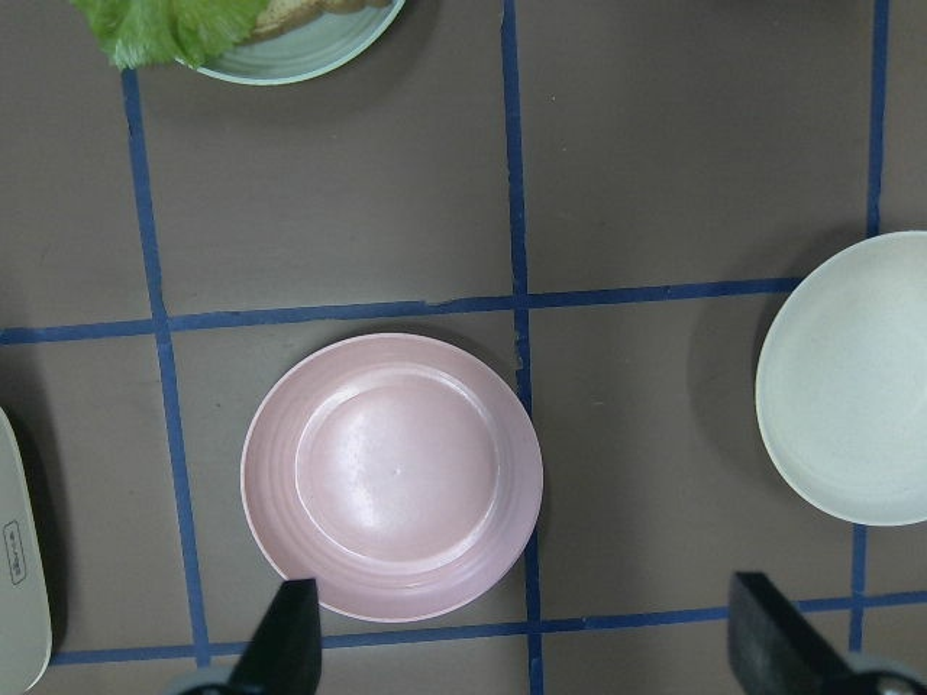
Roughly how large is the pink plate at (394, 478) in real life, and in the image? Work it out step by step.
Physical size ≈ 20.3 cm
Edges: (258, 410), (525, 543)
Apparent size = √((525 − 258)² + (543 − 410)²) = 298 px
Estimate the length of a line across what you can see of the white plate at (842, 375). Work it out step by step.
Physical size ≈ 18.6 cm
Edges: (841, 252), (841, 517)
Apparent size = 517 − 252 = 265 px
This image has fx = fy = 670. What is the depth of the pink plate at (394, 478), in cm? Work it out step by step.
Depth = focal length × physical size / apparent size = 670 × 20.3 / 298 = 45.6 cm
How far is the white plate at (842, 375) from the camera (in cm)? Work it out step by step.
Depth = focal length × physical size / apparent size = 670 × 18.6 / 265 = 47.0 cm
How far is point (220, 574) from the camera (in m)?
0.486
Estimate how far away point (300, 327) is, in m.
0.460
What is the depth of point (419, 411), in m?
0.467
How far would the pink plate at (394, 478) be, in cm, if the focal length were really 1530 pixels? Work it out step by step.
Depth = focal length × physical size / apparent size = 1530 × 20.3 / 298 = 104.2 cm
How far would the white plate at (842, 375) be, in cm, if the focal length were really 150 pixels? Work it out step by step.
Depth = focal length × physical size / apparent size = 150 × 18.6 / 265 = 10.5 cm
